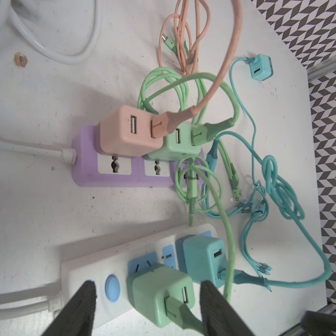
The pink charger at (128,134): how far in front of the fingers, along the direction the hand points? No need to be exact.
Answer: That'd be 76 millimetres.
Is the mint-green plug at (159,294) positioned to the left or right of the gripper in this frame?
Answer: Looks like right.
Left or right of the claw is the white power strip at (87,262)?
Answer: Hmm, left.
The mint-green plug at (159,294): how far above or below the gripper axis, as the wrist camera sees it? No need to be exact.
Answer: 44 millimetres down in the tool frame.
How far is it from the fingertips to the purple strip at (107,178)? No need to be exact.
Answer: 102 millimetres.
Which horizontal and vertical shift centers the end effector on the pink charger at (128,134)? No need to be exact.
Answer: 9 millimetres to the left and 57 millimetres up, then it's aligned.
